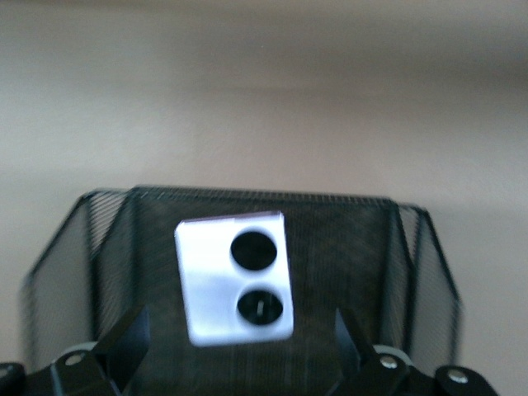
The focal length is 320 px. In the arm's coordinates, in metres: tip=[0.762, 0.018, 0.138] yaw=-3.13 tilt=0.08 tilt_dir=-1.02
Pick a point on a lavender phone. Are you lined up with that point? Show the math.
Lavender phone: at (240, 324)
Spot straight below the gripper: (252, 284)
Offset right in the image ≈ -0.008 m
Offset up in the image ≈ -0.028 m
Image right, in the arm's axes = (cos(yaw), sin(yaw)) = (cos(-3.13), sin(-3.13)) = (-1.000, -0.012)
Image up, in the arm's axes = (-sin(yaw), cos(yaw)) = (0.012, -1.000)
Move = offset right · image right + offset up · image up = -0.008 · (-1.000, -0.012) + (-0.028) · (0.012, -1.000) = (0.008, 0.028) m
Target = tip + move = (0.762, 0.018) + (0.008, 0.028) = (0.770, 0.046) m
Distance to move = √(0.008² + 0.028²) = 0.029 m
Lined up (within 0.02 m)? 0.029 ≥ 0.02, so no
